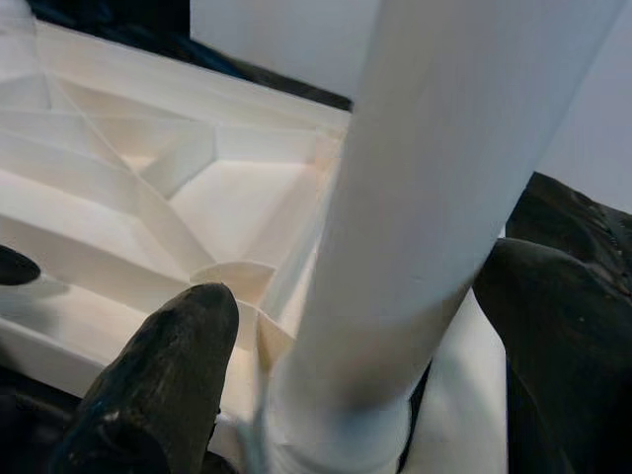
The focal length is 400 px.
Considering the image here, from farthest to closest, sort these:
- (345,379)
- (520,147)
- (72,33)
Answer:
1. (72,33)
2. (345,379)
3. (520,147)

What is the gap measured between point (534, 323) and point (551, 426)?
0.017 meters

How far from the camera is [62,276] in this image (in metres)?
0.169

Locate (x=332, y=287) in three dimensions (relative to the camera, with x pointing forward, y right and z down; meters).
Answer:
(0.079, 0.003, 0.011)

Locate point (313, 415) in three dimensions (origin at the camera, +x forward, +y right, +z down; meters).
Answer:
(0.103, -0.001, 0.048)

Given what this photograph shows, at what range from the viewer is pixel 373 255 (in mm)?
72

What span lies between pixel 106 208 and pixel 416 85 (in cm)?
22.5

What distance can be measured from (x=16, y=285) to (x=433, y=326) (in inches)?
6.29

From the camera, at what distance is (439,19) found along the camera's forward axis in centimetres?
5.4

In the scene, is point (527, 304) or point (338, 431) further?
point (338, 431)

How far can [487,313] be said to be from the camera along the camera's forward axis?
0.282 ft

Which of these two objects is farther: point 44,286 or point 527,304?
point 44,286

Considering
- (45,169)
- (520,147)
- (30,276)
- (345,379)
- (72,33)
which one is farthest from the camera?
(72,33)

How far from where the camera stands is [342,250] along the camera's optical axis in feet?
0.243

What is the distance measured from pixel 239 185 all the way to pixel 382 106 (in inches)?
10.20

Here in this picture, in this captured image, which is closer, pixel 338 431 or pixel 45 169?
pixel 338 431

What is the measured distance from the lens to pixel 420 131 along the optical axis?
0.202 ft

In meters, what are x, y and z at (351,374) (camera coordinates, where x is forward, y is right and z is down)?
(0.090, 0.008, 0.033)

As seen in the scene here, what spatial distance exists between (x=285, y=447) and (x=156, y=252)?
143 mm

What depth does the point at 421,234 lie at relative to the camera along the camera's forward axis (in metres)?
0.069

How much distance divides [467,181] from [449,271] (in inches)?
0.73

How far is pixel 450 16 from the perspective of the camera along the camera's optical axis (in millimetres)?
54

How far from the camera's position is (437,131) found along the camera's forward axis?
0.061m
